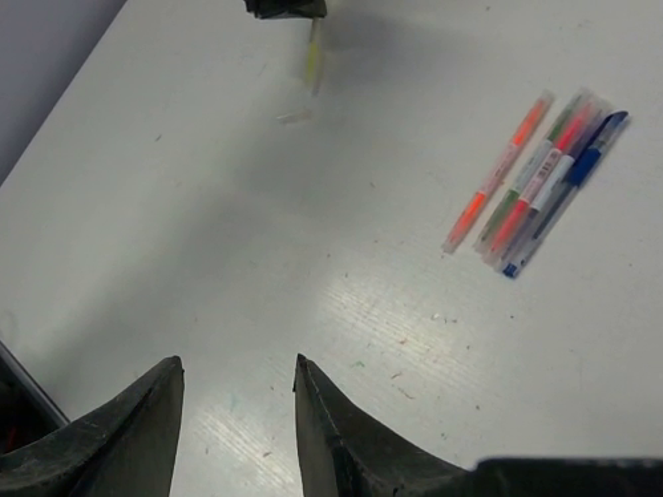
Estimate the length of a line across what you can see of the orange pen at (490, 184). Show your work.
Real span: about 15.5 cm
Edge pixels: (446, 252), (550, 93)
Span in the image = sqrt((550 - 446)^2 + (252 - 93)^2) = 190 px
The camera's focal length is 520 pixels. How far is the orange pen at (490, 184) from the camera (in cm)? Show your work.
Distance = focal length * real span / span in the image = 520 * 15.5 / 190 = 42.4 cm
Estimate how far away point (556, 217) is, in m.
0.390
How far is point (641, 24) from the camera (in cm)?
40.6
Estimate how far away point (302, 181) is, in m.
0.504
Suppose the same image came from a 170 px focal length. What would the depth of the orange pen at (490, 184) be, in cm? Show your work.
Distance = focal length * real span / span in the image = 170 * 15.5 / 190 = 13.9 cm
